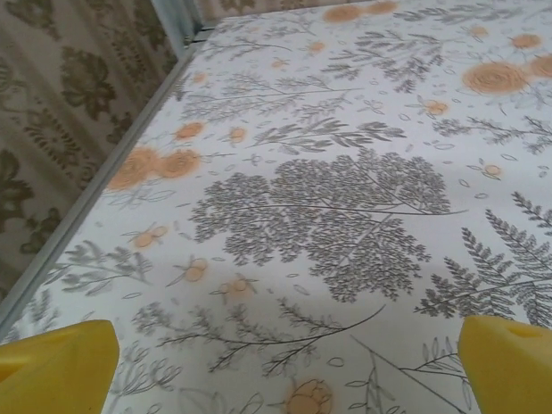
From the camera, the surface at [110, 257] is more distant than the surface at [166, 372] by 54 mm.
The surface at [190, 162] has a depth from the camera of 263 mm.
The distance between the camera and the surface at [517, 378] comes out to 72 mm.
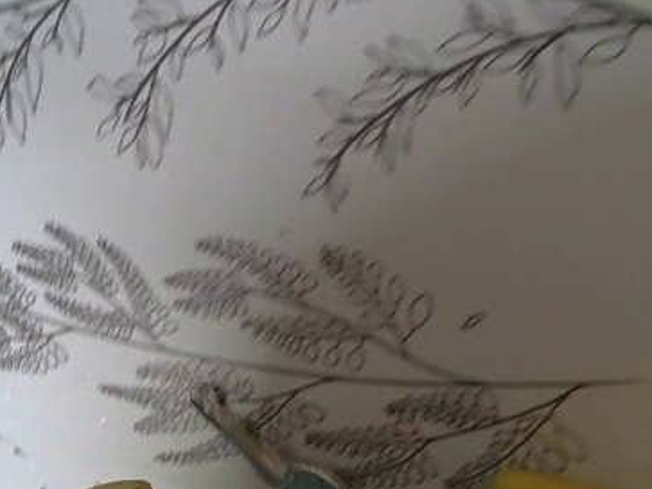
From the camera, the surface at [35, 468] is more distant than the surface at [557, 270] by 30 mm.
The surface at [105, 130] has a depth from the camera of 100 mm.
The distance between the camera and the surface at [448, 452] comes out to 94 mm.
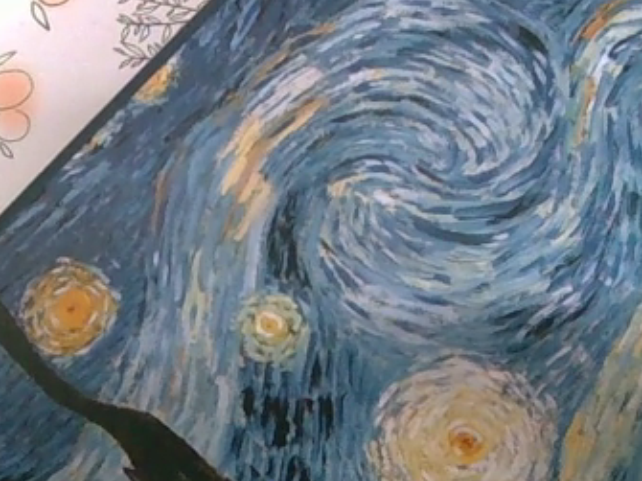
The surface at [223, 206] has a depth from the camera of 124 mm.
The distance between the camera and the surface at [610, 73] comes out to 137 mm.
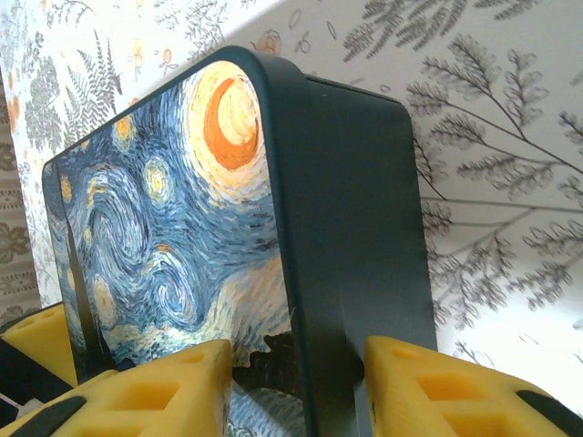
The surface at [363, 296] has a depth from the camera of 92 mm.
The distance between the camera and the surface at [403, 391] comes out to 65 mm.
